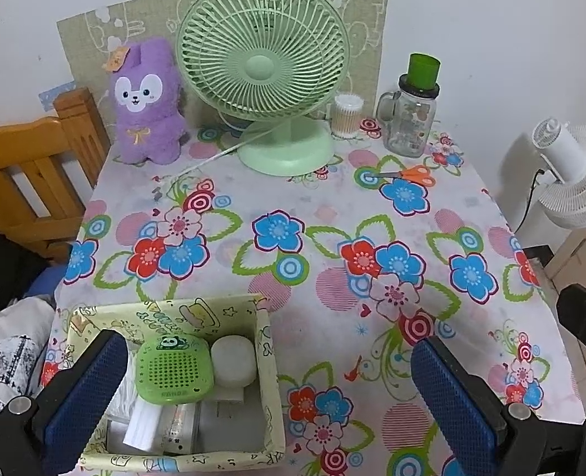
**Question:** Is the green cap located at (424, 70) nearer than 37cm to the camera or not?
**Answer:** Nope.

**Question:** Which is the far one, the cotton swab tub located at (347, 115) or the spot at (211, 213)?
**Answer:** The cotton swab tub located at (347, 115) is further.

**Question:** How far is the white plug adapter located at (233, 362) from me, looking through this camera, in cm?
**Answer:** That's 30.9cm.

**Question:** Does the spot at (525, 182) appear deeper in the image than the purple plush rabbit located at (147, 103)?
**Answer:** Yep.

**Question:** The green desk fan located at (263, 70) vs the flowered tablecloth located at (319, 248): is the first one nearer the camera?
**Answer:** Yep.

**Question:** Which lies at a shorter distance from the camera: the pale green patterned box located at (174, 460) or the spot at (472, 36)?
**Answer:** The closer one is the pale green patterned box located at (174, 460).

